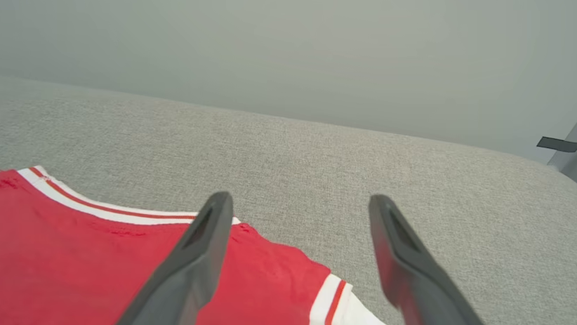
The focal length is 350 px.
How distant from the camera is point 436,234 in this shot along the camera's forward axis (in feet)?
0.858

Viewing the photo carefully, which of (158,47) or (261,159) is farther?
(158,47)

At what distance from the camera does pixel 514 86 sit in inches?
20.39

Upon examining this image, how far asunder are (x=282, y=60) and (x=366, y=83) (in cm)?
14.0

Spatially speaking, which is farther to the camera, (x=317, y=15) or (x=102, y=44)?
(x=102, y=44)

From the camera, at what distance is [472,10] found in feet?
1.527

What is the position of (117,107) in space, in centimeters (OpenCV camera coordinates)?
(-18.2, -5.8, 36.6)

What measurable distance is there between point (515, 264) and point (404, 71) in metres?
0.357

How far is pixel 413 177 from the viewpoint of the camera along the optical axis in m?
0.320

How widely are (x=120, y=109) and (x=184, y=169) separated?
5.32 inches

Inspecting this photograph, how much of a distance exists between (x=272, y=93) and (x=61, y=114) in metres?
0.333

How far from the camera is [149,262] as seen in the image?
0.199 m

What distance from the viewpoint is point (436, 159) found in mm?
358

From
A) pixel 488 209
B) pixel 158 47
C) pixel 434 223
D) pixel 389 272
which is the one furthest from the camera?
pixel 158 47

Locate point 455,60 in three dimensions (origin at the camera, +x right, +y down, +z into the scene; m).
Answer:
(0.246, -0.151, 0.510)

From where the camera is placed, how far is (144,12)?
0.550 meters

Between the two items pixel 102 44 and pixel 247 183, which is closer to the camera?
pixel 247 183

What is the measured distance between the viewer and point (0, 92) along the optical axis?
36.6 cm

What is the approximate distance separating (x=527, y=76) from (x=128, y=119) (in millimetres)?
545

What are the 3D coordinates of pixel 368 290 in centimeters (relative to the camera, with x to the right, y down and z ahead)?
(5.1, 8.1, 21.5)

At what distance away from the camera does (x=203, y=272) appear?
3.19 inches

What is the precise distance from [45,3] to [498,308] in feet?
2.441

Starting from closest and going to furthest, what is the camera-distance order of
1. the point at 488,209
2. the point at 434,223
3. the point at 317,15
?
the point at 434,223 < the point at 488,209 < the point at 317,15
